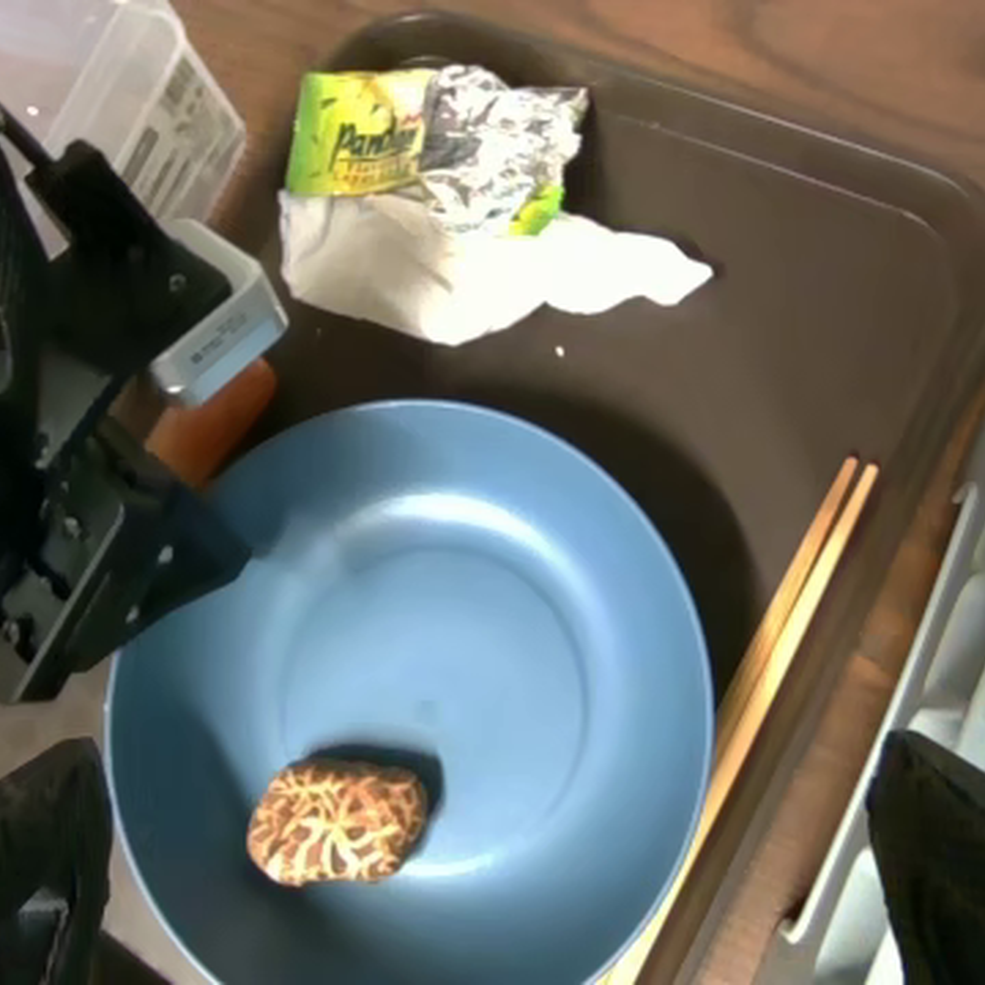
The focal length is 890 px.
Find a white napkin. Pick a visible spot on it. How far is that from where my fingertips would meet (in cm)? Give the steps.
Where the fingertips would meet: pixel (498, 814), depth ≈ 9.5 cm
White napkin: pixel (378, 269), depth ≈ 36.3 cm
Ahead = object depth − fingertip depth = 36.3 − 9.5 = 26.8 cm
Right of the fingertips ≈ -5.0 cm
Down from the fingertips ≈ -12.4 cm
Total distance = √(ahead² + right² + down²) = √(26.8² + (-5.0)² + (-12.4)²) = 29.9 cm
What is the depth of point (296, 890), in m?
0.305
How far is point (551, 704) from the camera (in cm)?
31.3
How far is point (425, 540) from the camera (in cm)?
33.6
